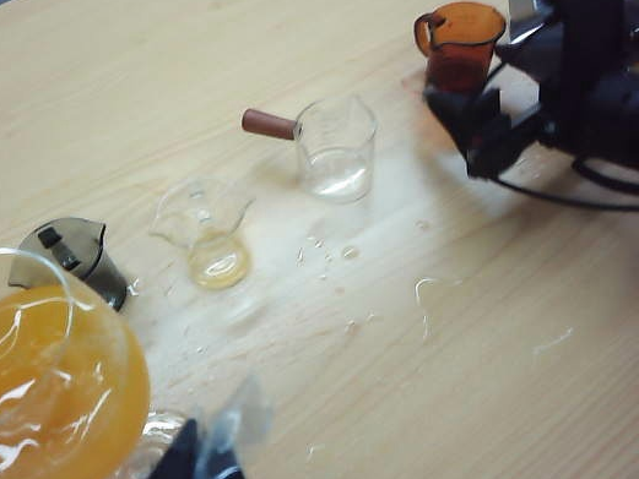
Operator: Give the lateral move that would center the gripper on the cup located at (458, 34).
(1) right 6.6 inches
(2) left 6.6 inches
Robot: 1
